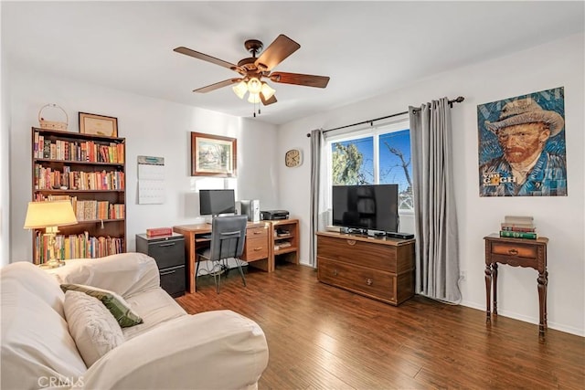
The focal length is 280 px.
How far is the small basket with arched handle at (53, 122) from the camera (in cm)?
283.6
